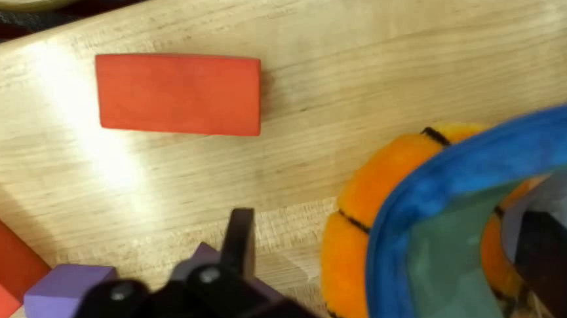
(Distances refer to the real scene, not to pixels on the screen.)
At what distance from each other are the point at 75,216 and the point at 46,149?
0.142 ft

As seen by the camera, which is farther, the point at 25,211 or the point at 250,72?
the point at 25,211

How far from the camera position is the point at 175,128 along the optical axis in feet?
0.78

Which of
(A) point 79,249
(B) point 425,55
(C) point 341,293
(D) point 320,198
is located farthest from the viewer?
(A) point 79,249

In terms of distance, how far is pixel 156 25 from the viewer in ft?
0.85

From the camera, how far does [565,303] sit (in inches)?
5.06

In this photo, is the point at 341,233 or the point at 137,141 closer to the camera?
the point at 341,233

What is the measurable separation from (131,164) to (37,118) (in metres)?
0.06

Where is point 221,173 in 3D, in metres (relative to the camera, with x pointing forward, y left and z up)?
(0.279, 0.036, -0.009)

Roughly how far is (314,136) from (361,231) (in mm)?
72

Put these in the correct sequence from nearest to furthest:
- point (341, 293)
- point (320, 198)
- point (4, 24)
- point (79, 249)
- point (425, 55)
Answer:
point (341, 293)
point (425, 55)
point (320, 198)
point (79, 249)
point (4, 24)

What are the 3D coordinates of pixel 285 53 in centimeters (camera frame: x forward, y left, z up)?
(25.7, -0.1, 5.6)

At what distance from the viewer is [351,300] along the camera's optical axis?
206 millimetres

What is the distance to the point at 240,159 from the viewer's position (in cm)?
27.6

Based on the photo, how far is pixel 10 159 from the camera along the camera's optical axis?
291mm

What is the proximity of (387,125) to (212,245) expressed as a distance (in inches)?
4.99

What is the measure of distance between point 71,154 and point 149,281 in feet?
0.30

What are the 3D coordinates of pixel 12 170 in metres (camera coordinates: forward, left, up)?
(0.292, 0.161, -0.007)

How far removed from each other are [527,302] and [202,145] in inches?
7.15

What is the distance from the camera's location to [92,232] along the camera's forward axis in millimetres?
298

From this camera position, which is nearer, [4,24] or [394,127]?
[394,127]

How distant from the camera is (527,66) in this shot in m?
0.25

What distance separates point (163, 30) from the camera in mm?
261
